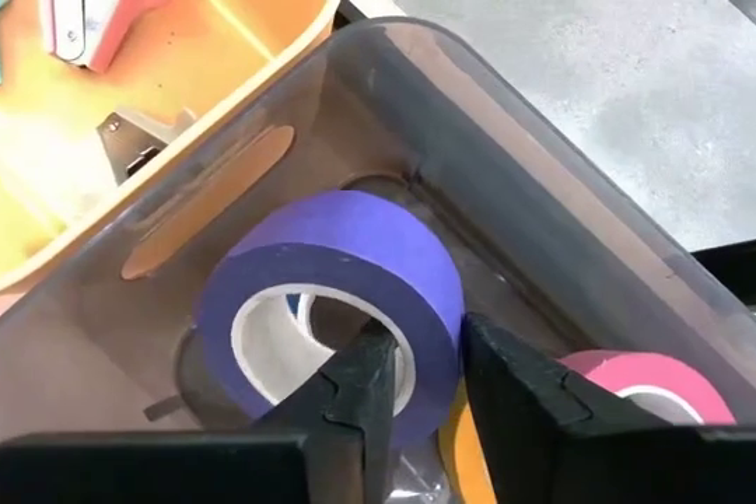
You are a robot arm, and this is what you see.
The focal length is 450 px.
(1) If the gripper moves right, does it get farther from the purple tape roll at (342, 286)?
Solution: Yes
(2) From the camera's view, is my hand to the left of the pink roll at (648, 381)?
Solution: Yes
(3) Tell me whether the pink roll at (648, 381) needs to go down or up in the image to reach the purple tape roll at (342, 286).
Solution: Up
